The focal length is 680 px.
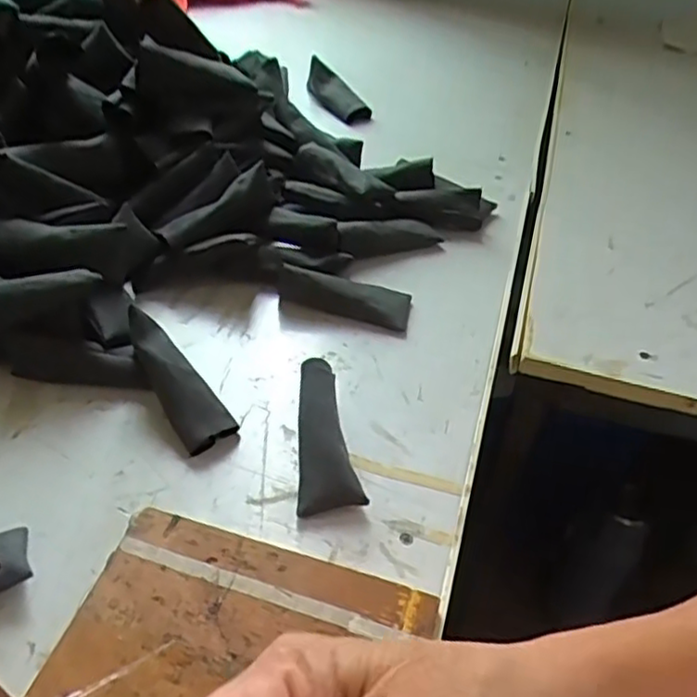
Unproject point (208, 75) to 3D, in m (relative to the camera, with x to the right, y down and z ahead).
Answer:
(-0.124, -0.241, 0.604)

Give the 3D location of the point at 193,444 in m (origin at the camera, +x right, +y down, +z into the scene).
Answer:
(-0.100, 0.062, 0.439)

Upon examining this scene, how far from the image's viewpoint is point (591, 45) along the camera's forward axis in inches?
32.42

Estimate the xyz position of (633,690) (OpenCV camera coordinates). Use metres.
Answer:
(0.087, 0.104, 0.209)

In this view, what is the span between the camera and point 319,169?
2.094 ft

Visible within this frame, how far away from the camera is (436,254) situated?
0.613 meters

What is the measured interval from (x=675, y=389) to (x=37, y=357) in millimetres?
453

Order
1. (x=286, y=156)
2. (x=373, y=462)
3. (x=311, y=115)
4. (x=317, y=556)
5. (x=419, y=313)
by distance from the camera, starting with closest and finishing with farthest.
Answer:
(x=317, y=556) < (x=373, y=462) < (x=419, y=313) < (x=286, y=156) < (x=311, y=115)

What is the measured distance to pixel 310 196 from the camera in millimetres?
637

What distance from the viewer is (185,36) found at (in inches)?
24.49

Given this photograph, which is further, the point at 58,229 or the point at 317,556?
the point at 58,229

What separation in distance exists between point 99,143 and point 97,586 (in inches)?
15.21

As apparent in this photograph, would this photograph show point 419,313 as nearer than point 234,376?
No

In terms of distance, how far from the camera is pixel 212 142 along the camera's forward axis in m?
0.597

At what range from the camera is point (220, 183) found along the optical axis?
1.962 feet

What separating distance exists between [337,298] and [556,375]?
178 millimetres

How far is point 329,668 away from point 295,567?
0.652 feet

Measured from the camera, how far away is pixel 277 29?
3.360 ft

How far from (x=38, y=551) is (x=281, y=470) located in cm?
14.6

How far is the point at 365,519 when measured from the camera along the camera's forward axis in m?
0.412

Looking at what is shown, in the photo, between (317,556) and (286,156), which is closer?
(317,556)

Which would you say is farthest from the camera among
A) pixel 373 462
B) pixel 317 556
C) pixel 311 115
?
pixel 311 115

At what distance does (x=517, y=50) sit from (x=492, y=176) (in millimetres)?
247
